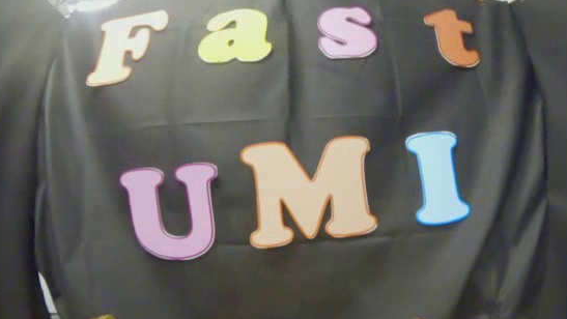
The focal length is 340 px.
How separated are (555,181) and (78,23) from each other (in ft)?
5.930

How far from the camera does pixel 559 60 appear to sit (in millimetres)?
794

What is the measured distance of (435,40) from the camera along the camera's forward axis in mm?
1012

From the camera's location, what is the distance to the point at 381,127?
3.096 feet

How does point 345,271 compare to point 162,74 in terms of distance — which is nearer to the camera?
point 345,271

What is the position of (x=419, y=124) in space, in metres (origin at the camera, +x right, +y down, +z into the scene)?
(0.398, -0.126, 0.947)

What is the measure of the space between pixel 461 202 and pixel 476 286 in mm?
303

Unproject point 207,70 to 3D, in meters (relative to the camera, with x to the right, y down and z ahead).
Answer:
(-0.233, -0.311, 0.989)

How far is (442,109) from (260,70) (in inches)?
22.32

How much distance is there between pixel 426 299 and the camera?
0.814 meters

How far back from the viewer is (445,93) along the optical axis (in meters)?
0.971

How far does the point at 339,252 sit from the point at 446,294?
35.1cm

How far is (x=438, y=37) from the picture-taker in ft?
3.347

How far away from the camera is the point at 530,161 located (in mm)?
889

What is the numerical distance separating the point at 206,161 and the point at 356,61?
0.559 meters

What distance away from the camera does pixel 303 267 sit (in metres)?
0.853

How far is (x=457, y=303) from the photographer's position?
804 millimetres

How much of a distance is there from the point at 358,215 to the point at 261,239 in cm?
26.8

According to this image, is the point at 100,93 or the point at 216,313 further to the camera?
the point at 100,93

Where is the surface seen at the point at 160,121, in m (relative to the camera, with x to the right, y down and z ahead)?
(-0.364, -0.133, 0.953)
